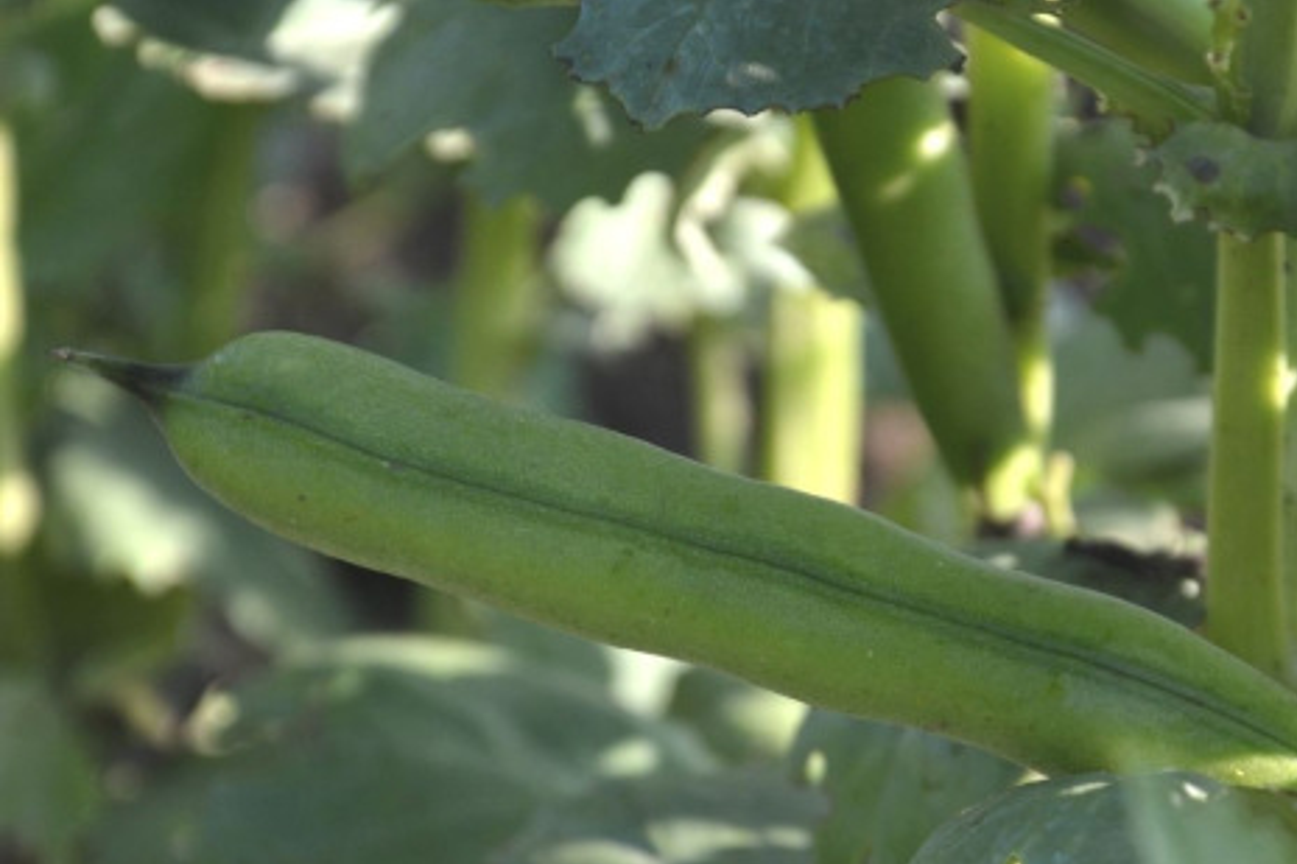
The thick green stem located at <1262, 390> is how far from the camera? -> 36.7 centimetres or so.
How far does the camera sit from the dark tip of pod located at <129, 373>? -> I'd estimate 34.5 centimetres.
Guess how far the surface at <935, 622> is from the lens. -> 34.2 centimetres from the camera.
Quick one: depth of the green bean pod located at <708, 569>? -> 34.0 centimetres.
